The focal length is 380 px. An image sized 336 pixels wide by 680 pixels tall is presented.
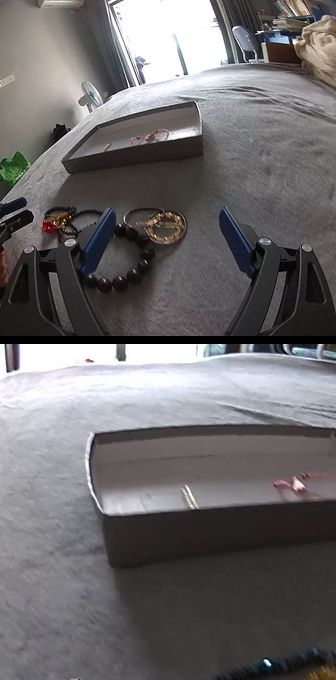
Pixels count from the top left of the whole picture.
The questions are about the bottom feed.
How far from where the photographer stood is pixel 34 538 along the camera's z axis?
0.898 ft

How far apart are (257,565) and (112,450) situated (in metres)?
0.217

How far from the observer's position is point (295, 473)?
0.383m

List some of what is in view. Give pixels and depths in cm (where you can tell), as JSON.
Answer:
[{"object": "grey shallow box", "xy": [270, 535], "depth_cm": 25.0}, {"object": "pink cord bracelet", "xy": [309, 483]}, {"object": "thin gold bar", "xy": [189, 497], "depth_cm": 31.8}]

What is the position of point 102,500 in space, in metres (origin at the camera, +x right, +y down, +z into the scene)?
(-0.056, -0.011, 0.319)

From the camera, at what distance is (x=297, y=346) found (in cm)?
167.3

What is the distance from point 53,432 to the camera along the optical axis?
0.510 meters

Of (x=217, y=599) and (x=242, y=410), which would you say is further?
(x=242, y=410)

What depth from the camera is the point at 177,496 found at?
12.74 inches

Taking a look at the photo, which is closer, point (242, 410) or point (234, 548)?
point (234, 548)

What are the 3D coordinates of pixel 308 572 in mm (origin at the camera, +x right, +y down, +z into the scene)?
(92, 39, 232)

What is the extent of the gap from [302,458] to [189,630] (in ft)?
1.002

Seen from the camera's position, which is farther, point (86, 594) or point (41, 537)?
point (41, 537)

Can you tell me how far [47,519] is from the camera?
0.983ft

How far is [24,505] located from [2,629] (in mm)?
155

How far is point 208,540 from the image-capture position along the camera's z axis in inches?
9.48

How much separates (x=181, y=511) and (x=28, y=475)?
0.231 m

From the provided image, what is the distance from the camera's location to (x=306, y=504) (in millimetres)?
241
